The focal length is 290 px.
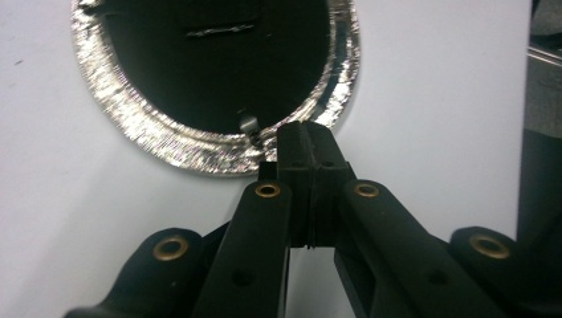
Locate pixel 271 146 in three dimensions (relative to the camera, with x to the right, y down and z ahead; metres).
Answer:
(-0.004, -0.005, 0.105)

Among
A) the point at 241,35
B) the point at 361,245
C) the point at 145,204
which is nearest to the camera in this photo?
the point at 361,245

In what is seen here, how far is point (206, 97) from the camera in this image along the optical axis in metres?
0.122

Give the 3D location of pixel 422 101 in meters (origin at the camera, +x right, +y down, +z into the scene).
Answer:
(0.064, -0.026, 0.129)

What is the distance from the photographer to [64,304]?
0.301 ft

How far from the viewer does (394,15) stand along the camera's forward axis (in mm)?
148

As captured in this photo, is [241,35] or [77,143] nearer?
[77,143]

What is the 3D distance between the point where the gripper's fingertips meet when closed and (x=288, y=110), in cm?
1.5

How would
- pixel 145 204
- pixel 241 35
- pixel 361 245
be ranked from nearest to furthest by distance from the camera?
pixel 361 245 < pixel 145 204 < pixel 241 35

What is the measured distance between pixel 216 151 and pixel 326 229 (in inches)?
2.16

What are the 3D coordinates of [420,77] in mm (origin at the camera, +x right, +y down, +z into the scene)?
(66, -38, 134)

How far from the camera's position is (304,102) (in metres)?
0.114

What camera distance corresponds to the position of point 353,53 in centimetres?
13.5

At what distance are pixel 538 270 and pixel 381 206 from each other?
30mm

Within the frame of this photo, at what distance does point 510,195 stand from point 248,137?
0.109 meters

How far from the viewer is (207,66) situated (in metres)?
0.128

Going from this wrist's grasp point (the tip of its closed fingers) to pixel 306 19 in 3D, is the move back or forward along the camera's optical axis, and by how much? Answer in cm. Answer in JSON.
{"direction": "forward", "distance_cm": 3.2}

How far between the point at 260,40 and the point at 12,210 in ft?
0.378

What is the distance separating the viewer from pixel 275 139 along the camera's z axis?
0.106 m

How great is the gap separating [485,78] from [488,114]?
0.020 metres

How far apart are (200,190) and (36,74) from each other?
9.0 cm

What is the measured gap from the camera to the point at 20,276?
9.4 cm

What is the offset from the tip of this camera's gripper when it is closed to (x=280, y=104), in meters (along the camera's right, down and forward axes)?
(-0.005, -0.017, 0.005)

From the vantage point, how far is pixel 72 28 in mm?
133

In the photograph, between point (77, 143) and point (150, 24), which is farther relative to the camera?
point (150, 24)

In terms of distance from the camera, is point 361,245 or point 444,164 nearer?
point 361,245

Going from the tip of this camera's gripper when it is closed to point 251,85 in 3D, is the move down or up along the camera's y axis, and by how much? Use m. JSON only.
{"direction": "up", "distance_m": 0.026}
